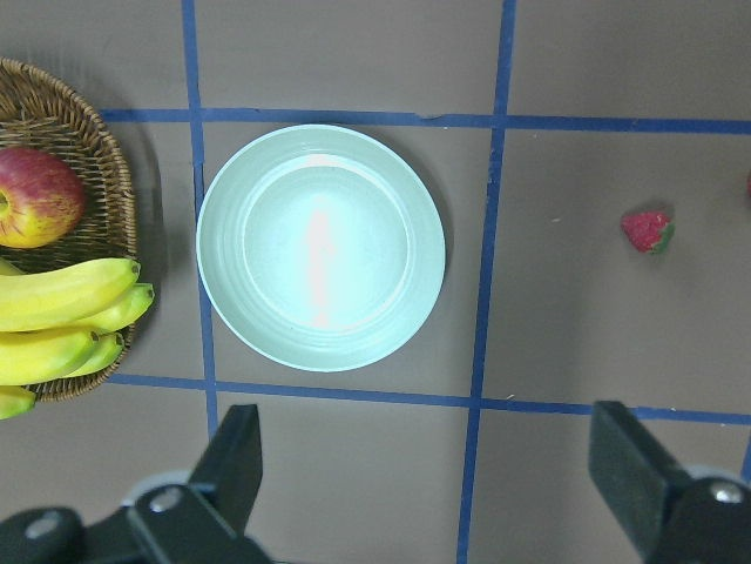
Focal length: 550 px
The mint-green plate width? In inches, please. 7.7
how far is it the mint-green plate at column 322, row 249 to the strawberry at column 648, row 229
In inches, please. 9.8
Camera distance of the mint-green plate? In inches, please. 17.6
